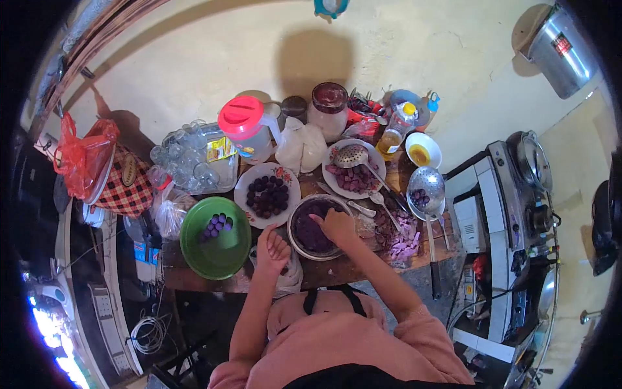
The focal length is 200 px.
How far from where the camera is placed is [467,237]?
1253 mm

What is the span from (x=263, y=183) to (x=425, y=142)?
1.985 ft

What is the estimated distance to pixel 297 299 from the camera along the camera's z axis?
477 millimetres

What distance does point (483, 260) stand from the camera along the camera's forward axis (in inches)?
43.54

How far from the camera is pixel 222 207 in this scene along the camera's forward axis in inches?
24.00

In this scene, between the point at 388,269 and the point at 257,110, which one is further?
the point at 257,110

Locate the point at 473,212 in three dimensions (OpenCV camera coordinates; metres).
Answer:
(1.261, 0.139, 1.179)

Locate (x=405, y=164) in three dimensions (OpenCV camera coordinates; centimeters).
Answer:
(34.5, -11.1, 67.2)

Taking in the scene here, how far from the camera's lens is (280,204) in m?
0.605

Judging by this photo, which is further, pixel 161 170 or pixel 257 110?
pixel 161 170

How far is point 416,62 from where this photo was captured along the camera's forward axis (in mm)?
453

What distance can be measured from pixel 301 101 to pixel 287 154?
0.188 m

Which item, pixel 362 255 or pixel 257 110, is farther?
pixel 257 110

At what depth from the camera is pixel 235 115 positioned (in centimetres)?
46.1

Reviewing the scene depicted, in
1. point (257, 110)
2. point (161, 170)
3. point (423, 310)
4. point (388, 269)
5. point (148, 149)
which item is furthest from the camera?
point (148, 149)

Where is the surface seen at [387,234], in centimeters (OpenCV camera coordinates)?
(23.4, 12.3, 58.0)

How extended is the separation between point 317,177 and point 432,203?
407 millimetres

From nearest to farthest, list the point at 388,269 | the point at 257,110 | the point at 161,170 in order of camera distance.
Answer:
the point at 388,269 < the point at 257,110 < the point at 161,170

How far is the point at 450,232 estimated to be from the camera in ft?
1.991

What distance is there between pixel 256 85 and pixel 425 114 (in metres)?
0.577

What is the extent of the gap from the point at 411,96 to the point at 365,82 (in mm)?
175

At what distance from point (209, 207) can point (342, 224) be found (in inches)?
16.70

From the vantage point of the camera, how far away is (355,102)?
2.003ft
